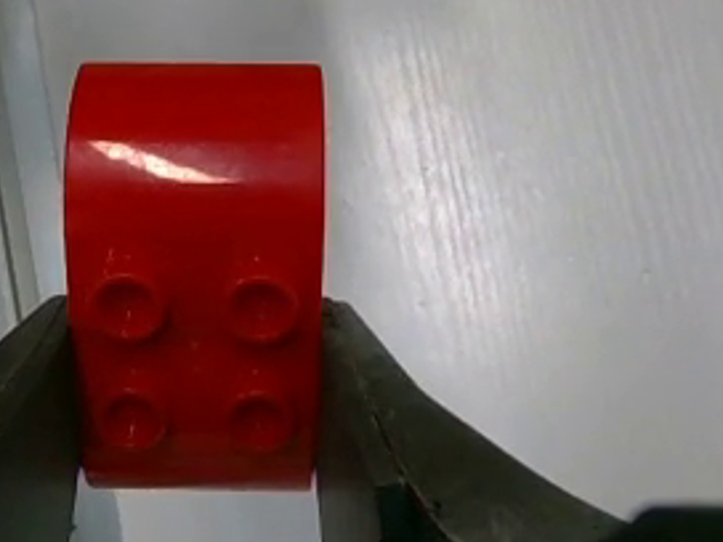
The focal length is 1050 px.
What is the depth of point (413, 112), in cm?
31.8
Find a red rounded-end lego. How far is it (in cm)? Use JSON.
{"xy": [195, 160], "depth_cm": 12.4}
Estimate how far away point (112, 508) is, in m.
0.313
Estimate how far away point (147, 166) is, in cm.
12.4
